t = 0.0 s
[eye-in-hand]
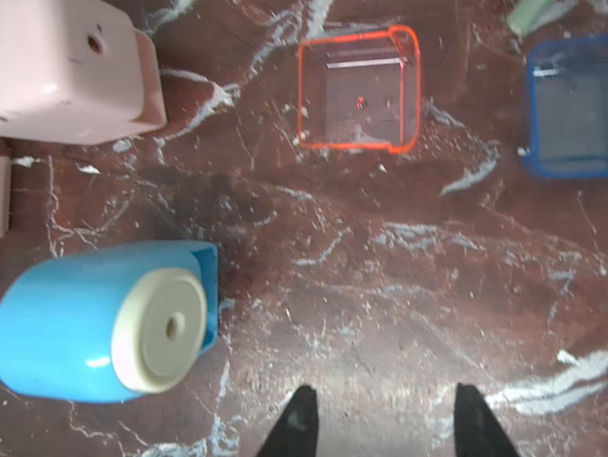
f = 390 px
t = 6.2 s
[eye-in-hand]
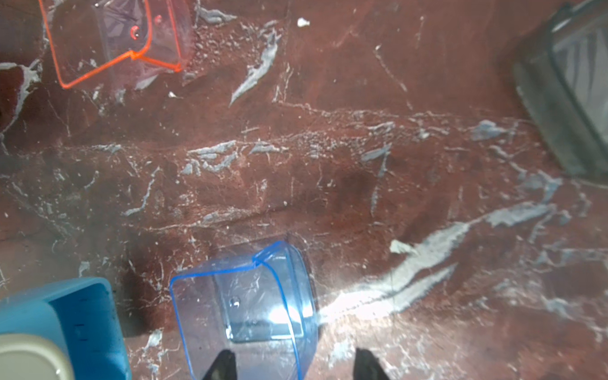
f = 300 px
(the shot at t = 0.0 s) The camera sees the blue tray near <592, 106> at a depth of 168 millimeters.
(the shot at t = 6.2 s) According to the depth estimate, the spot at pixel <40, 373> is 110 millimeters from the camera.
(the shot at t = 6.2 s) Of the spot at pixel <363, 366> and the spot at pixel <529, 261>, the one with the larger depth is the spot at pixel <529, 261>.
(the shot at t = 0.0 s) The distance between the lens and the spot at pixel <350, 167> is 218 millimeters.
